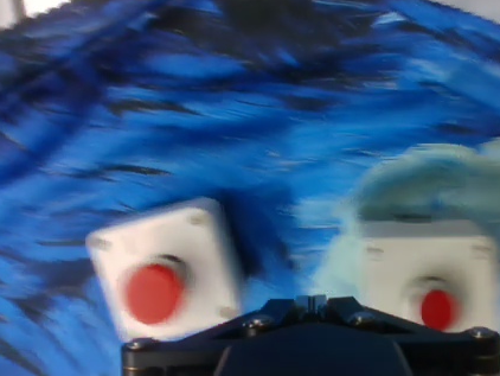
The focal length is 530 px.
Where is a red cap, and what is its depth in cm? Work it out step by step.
Location: (155, 286)
Endpoints: (139, 320), (167, 265)
Span in the image = √((167 − 139)² + (320 − 265)²) = 62 px
Actual span ≈ 3.4 cm
Distance = focal length × actual span ÷ span in the image = 530 × 3.4 ÷ 62 = 29.1 cm
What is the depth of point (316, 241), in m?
0.385
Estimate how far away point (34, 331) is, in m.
0.398
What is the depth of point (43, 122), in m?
0.378
